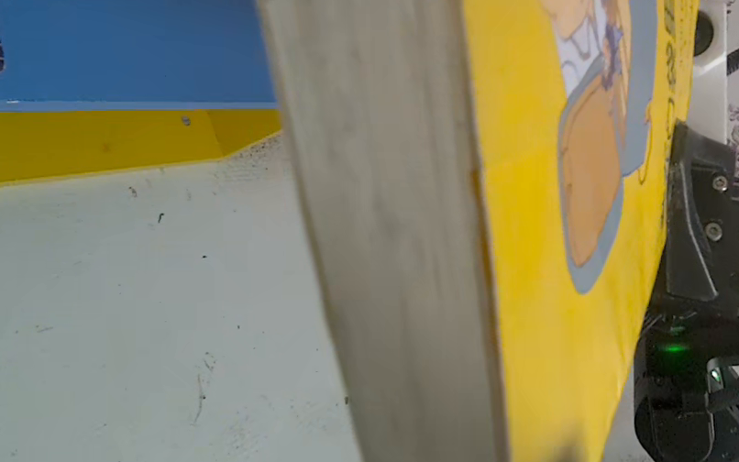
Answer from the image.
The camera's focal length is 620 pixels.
Question: From the camera, how far is the spot at (104, 93)?
Options: 38.9 centimeters | 76.8 centimeters | 151.7 centimeters
Answer: 38.9 centimeters

Question: From the camera, how far is the spot at (84, 426)?
Options: 104.2 centimeters | 222.2 centimeters | 22.9 centimeters | 48.8 centimeters
Answer: 48.8 centimeters

Question: From the camera, how far is the spot at (63, 278)?
Options: 50.6 centimeters | 92.9 centimeters
Answer: 50.6 centimeters

Question: From the camera, how far is the spot at (308, 451)?
Options: 34.8 centimeters | 216.8 centimeters | 117.8 centimeters | 64.0 centimeters
Answer: 64.0 centimeters

Question: From the camera, how far is the spot at (213, 396)?
Options: 89.2 centimeters | 57.5 centimeters | 37.1 centimeters
Answer: 57.5 centimeters

Question: From the camera, how far is the spot at (159, 35)?
Options: 87.2 centimeters | 43.4 centimeters
Answer: 43.4 centimeters

Question: What's the as-the-crow-flies distance from the spot at (159, 35) to the spot at (129, 391)?
Options: 39.7 centimeters | 24.2 centimeters
Answer: 24.2 centimeters

Question: What distance separates the spot at (104, 93) from the spot at (308, 451)?
Options: 81.7 centimeters | 37.7 centimeters
Answer: 37.7 centimeters

